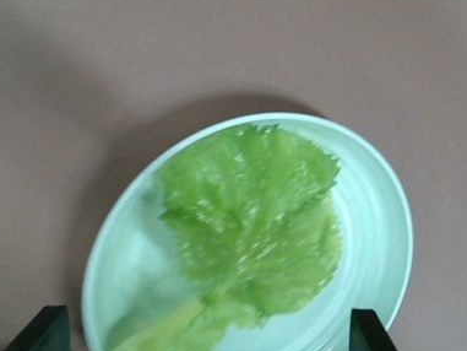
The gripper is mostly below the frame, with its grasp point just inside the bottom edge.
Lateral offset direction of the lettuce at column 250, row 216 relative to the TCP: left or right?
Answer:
Right
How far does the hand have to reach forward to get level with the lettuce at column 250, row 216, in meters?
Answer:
About 0.105m
